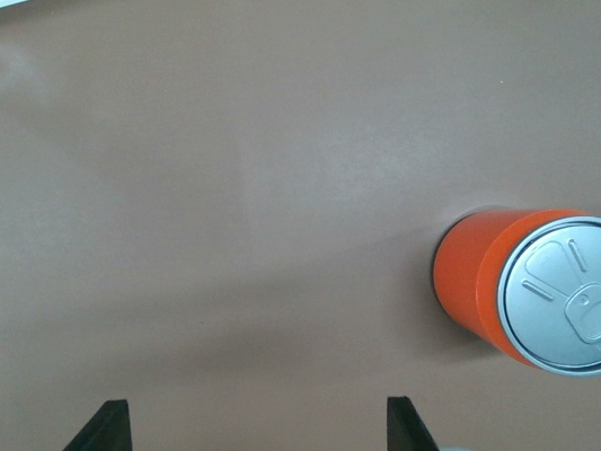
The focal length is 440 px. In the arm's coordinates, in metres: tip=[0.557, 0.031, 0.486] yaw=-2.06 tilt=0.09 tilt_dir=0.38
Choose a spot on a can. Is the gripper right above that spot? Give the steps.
Can: at (547, 283)
Where the gripper would land: (300, 266)
Error right in the picture ≈ 0.256 m
Error up in the picture ≈ 0.002 m
Picture right, in the arm's axes = (cos(yaw), sin(yaw)) = (cos(-2.06), sin(-2.06)) = (-0.470, -0.883)
Picture up, in the arm's axes = (-sin(yaw), cos(yaw)) = (0.883, -0.470)
Move = error right · picture right + error up · picture up = 0.256 · (-0.470, -0.883) + 0.002 · (0.883, -0.470) = (-0.119, -0.227) m
New position = tip + move = (0.557, 0.031) + (-0.119, -0.227) = (0.438, -0.196) m
Distance to move = √((-0.119)² + (-0.227)²) = 0.256 m
Lined up (within 0.02 m)? 0.256 ≥ 0.02, so no
